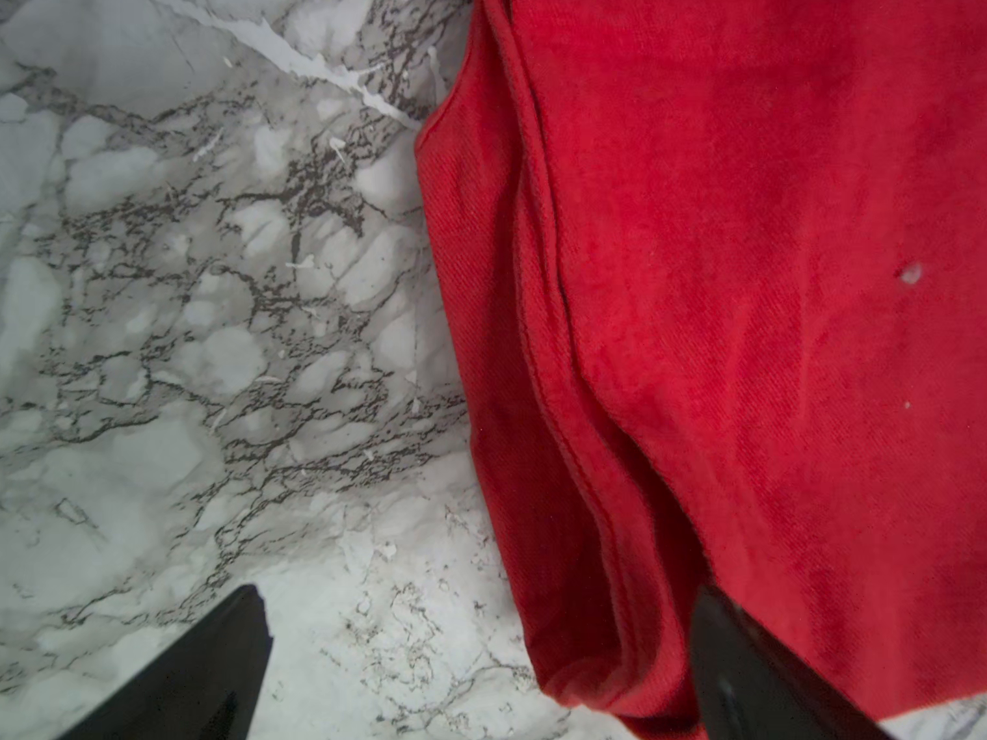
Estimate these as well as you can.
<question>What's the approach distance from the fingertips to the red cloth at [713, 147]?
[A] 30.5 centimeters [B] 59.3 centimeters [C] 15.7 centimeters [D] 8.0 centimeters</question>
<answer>[D] 8.0 centimeters</answer>
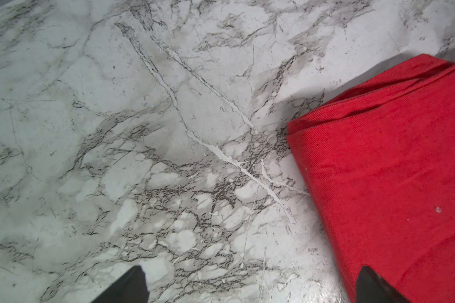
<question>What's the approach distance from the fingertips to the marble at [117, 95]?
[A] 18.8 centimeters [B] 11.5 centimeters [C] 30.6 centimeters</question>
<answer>[A] 18.8 centimeters</answer>
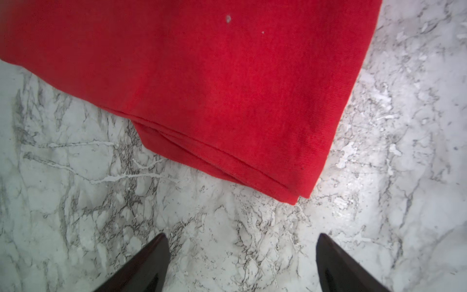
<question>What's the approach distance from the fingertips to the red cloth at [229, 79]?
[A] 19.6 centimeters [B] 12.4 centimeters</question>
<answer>[B] 12.4 centimeters</answer>
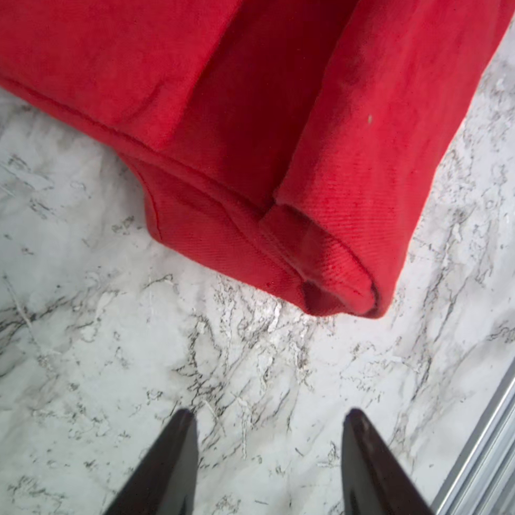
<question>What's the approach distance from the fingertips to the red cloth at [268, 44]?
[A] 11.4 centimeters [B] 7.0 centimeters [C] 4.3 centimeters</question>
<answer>[A] 11.4 centimeters</answer>
